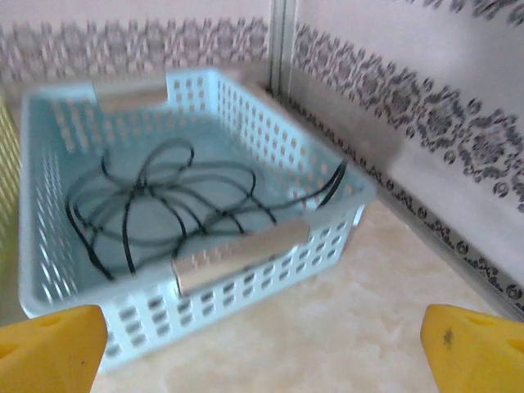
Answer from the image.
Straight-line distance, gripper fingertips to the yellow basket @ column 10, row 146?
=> 366 millimetres.
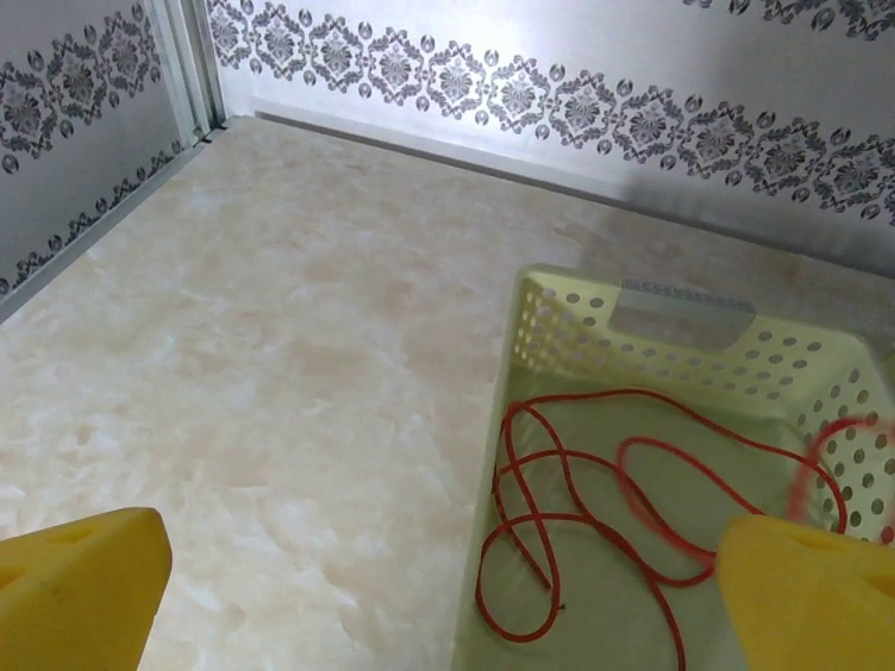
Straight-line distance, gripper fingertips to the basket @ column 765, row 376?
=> 331 millimetres.
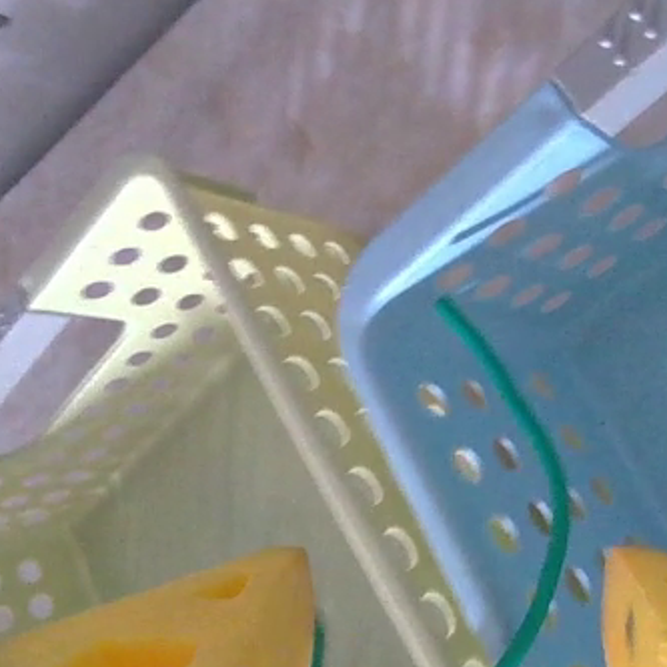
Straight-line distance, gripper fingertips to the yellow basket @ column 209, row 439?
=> 209 millimetres.
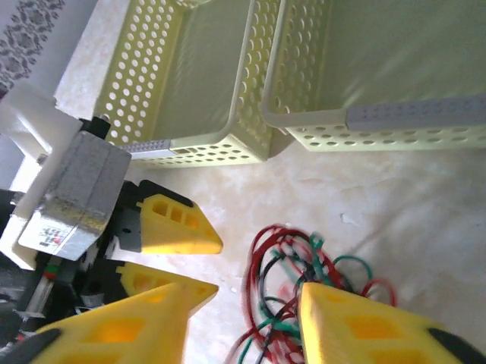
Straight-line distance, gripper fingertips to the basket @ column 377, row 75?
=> 255 millimetres.
